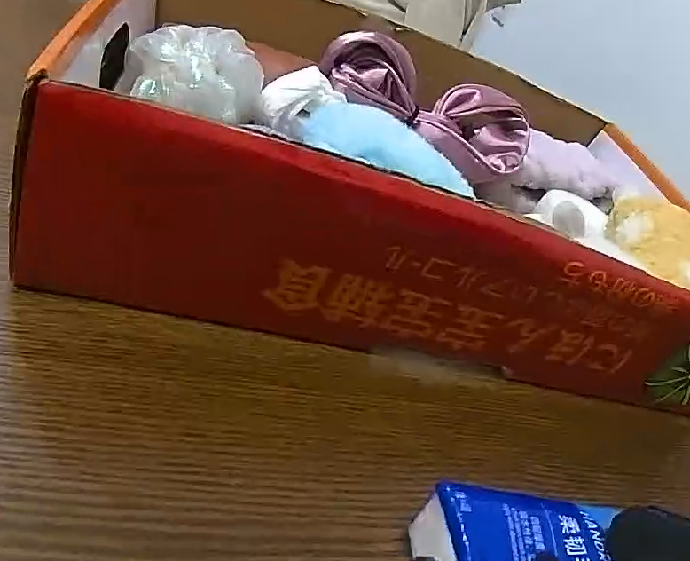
- camera-to-spot at pixel (306,557) distance: 16.4 cm
- the spot at pixel (442,133) observed depth: 34.5 cm
- the spot at pixel (282,414) distance to camera: 20.3 cm
- the spot at pixel (450,256) distance to camera: 21.6 cm
- distance camera to the spot at pixel (564,411): 26.3 cm
- the spot at pixel (374,483) range from camera: 19.4 cm
